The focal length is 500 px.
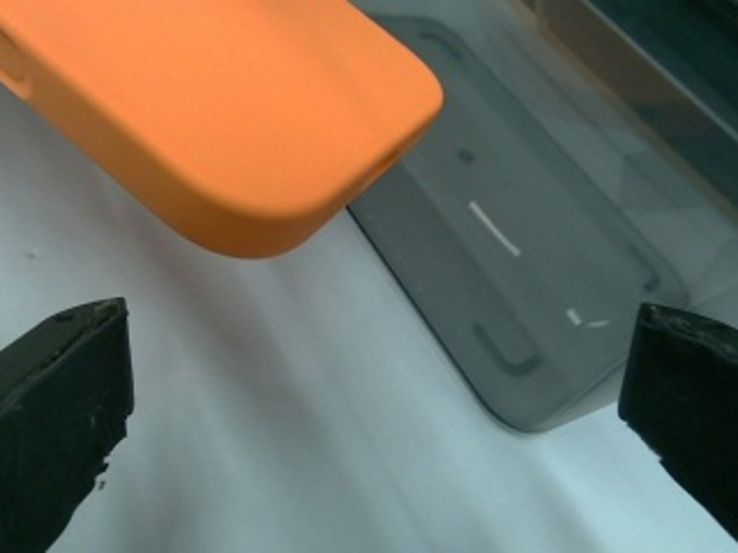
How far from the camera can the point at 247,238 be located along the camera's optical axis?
0.220 feet

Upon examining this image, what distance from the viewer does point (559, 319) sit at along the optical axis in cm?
20.3

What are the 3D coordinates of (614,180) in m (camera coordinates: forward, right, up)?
(0.296, 0.138, 0.054)

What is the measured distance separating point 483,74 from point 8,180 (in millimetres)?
258

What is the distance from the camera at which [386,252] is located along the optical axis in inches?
7.19

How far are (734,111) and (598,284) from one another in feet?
0.392

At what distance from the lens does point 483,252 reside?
0.680 ft

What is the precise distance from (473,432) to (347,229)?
0.081m

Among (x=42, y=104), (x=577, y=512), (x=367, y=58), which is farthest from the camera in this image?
(x=577, y=512)

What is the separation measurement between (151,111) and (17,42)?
1.9cm

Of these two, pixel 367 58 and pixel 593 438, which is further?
pixel 593 438

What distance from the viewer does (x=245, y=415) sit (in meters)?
0.129

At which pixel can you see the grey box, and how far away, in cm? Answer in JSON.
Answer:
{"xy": [550, 231], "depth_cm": 23.7}

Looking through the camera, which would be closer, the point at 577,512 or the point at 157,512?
the point at 157,512

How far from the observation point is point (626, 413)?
90mm

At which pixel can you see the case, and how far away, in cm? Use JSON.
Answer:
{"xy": [217, 104], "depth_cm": 7.1}

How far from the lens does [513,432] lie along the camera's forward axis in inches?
6.44

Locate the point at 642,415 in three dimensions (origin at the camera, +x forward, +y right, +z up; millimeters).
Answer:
(86, 45, -23)

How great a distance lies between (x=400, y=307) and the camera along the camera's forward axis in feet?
0.567
